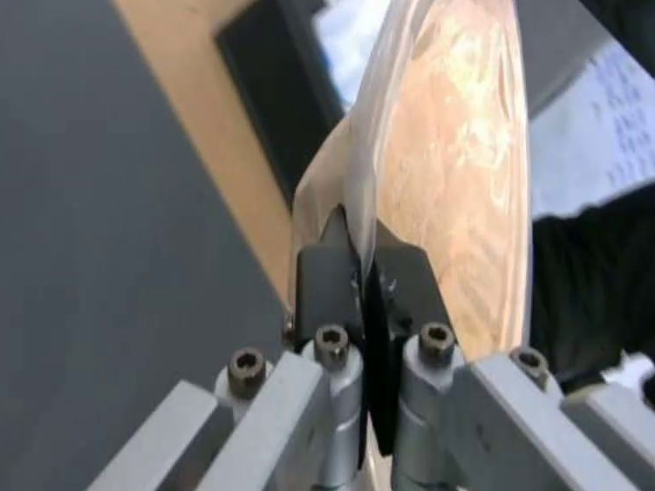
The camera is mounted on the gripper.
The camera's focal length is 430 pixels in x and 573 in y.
Q: Can you tell how much farther the camera is from the point at column 542, row 93 than from the point at column 229, row 96?
A: 97.4 centimetres
Q: What is the depth value of the point at column 286, row 161?
A: 48.4 centimetres
Q: What's the distance from my viewpoint to the point at column 26, row 256?
A: 24.1 centimetres
Q: From the camera's point of view, is the point at column 272, row 122 or the point at column 634, row 165 farther away?
A: The point at column 634, row 165
Q: Estimate how far from the lens the point at column 620, row 179 is.
A: 237.7 centimetres
Q: The point at column 272, row 122 is how far from the point at column 620, row 179?
A: 254.9 centimetres
Q: From the point at column 286, row 161, how far is the point at column 634, row 165?
A: 255.9 centimetres
